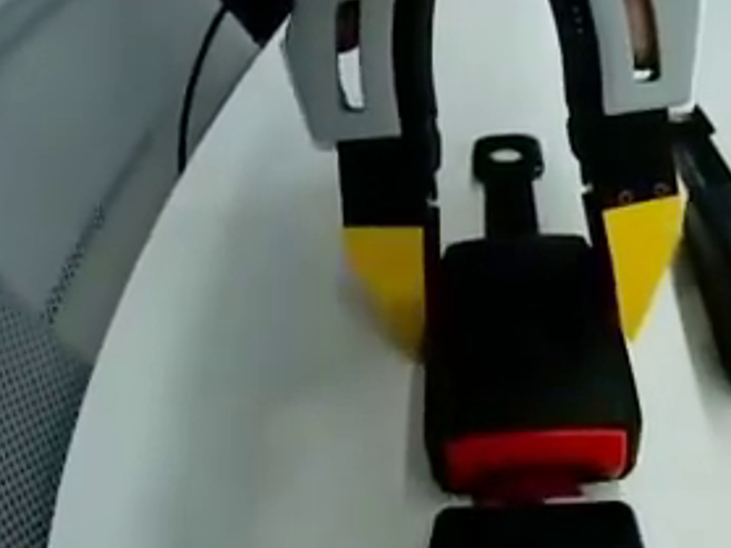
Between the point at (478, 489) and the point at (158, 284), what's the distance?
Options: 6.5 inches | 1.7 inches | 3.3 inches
6.5 inches
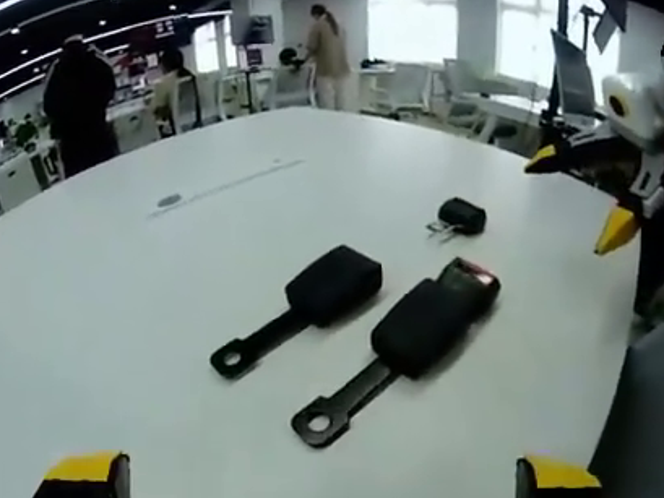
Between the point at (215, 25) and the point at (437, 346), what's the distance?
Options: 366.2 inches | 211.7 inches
211.7 inches
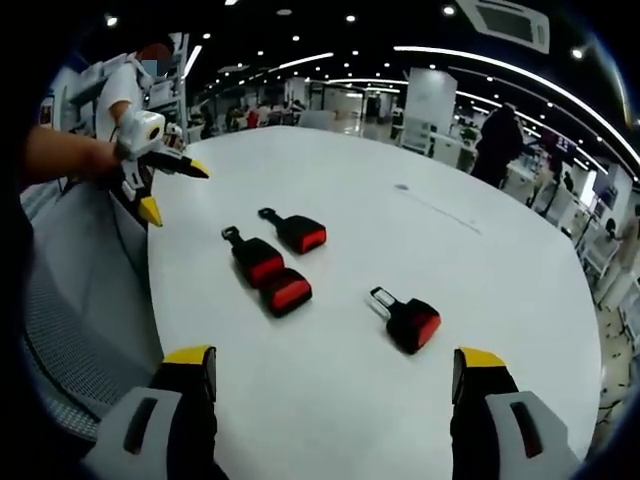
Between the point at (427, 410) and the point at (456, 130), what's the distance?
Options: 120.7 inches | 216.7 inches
216.7 inches
